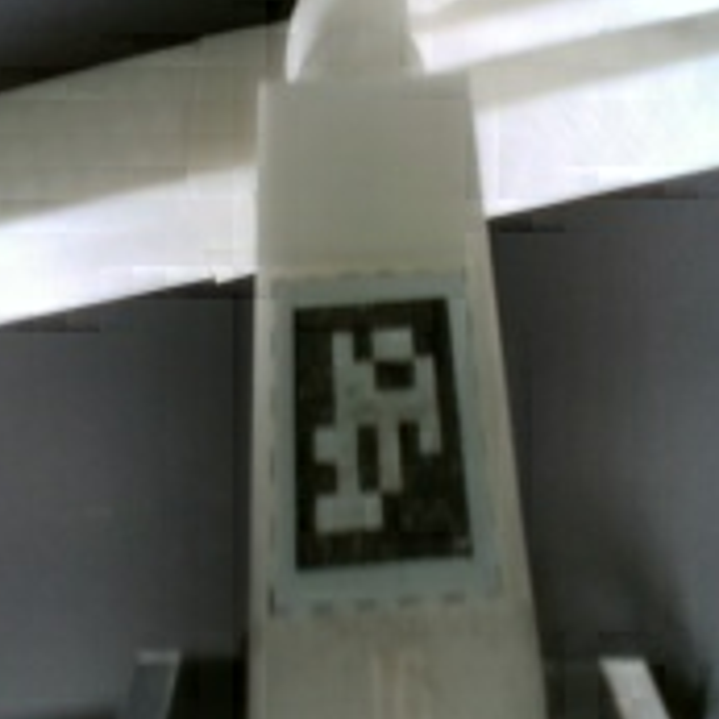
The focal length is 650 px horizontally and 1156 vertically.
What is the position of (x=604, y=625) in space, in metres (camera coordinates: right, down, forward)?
(0.128, 0.078, 0.348)

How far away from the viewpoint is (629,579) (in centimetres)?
32.5

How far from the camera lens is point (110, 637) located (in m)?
0.343

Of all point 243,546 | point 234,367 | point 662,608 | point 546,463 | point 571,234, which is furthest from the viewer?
point 662,608

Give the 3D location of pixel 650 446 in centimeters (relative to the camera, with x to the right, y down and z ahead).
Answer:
(11.8, 2.0, 27.0)

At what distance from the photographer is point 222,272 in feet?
0.554

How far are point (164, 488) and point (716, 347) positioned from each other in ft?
0.712

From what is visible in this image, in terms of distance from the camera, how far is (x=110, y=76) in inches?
6.82

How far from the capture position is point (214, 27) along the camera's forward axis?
0.172 metres

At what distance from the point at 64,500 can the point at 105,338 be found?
0.234 ft

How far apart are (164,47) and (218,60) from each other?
0.055ft

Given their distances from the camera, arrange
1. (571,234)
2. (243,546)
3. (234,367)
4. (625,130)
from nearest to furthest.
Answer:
1. (625,130)
2. (571,234)
3. (234,367)
4. (243,546)

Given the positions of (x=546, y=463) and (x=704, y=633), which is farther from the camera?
(x=704, y=633)

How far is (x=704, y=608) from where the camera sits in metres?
0.341

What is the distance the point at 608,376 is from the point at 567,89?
115 millimetres

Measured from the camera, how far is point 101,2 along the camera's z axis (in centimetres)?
16.7

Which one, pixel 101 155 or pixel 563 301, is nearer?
pixel 101 155

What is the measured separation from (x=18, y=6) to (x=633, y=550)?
27.8 cm

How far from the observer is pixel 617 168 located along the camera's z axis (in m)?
0.156

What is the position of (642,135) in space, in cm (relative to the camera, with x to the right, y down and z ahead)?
(6.4, -2.9, 15.2)

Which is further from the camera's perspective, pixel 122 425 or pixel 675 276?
pixel 122 425

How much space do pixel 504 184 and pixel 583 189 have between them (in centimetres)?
1.8

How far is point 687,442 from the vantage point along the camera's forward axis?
0.886ft
